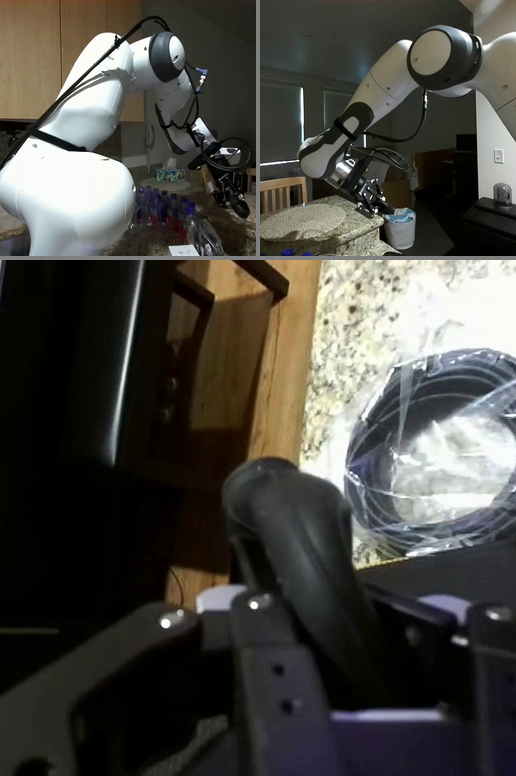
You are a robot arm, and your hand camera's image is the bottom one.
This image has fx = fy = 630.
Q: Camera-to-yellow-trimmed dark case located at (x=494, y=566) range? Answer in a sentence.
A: I'd estimate 354 mm.
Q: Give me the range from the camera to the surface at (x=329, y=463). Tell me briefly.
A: 465 mm.
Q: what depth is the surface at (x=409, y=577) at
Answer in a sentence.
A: I'd estimate 374 mm.
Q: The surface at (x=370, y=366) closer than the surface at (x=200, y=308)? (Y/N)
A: Y
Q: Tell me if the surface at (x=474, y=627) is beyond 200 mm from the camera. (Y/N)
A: N
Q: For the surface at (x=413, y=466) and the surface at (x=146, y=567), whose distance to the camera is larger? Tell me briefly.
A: Farther: the surface at (x=146, y=567)
